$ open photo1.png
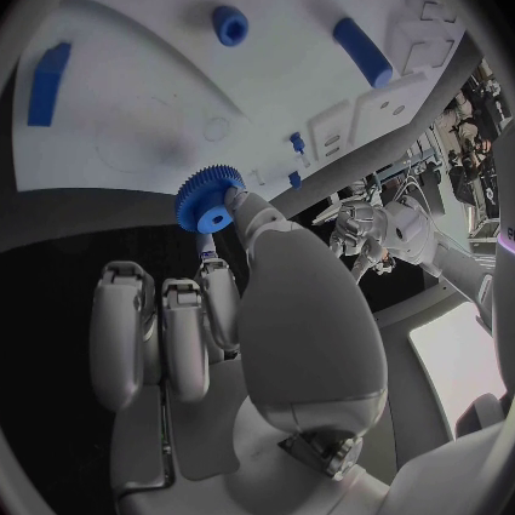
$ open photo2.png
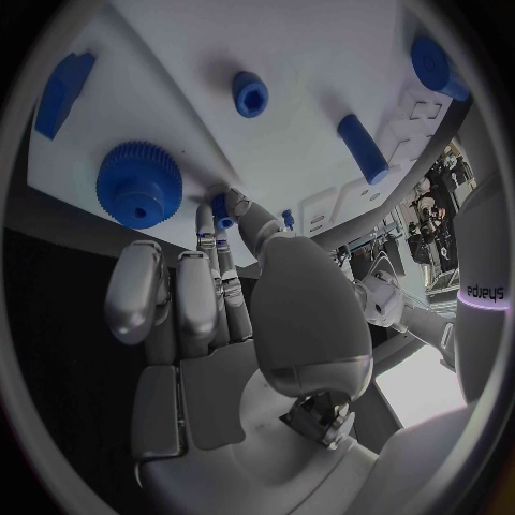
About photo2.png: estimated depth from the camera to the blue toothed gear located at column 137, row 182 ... 6.4 centimetres
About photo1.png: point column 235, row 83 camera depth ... 8.9 centimetres
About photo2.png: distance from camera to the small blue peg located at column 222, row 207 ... 12.2 centimetres
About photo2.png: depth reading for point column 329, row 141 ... 9.3 centimetres
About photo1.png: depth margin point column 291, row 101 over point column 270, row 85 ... 2.2 centimetres
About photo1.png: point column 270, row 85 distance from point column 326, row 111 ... 8.5 centimetres
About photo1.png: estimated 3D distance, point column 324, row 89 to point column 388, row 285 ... 312.4 centimetres
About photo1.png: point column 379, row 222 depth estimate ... 26.8 centimetres
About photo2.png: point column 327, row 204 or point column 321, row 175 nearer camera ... Point column 321, row 175
